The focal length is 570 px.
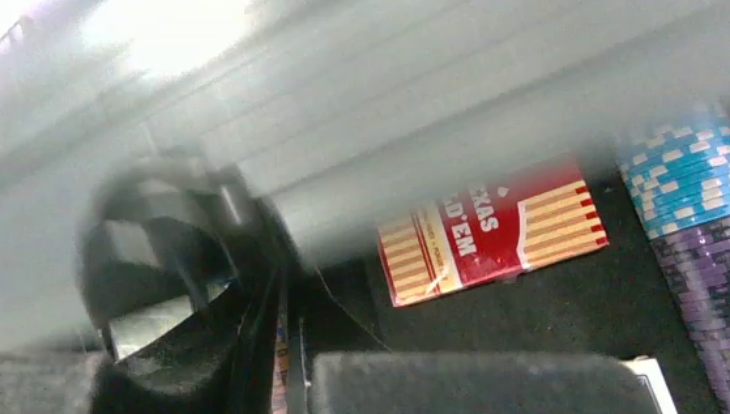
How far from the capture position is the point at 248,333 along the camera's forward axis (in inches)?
3.50

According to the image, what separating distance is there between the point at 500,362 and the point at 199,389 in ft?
0.100

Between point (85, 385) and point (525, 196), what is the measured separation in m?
0.221

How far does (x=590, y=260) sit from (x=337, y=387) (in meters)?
0.219

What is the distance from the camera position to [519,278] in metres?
0.243

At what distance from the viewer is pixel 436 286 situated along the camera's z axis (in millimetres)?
249

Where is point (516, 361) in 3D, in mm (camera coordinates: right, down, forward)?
(9, 9, 35)

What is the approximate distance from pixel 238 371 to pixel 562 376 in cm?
4.9

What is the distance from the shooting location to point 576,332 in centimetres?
23.1

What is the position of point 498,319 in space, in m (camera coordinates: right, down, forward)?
(0.055, 0.046, 0.244)

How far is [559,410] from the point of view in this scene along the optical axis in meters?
0.033

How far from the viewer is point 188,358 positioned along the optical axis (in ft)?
0.244

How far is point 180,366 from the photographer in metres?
0.068

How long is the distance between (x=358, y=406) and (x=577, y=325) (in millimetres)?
219

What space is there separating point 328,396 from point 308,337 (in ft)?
0.187

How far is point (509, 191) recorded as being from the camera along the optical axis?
240mm

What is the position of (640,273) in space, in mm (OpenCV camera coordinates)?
(103, 25, 225)

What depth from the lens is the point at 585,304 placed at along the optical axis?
0.231m
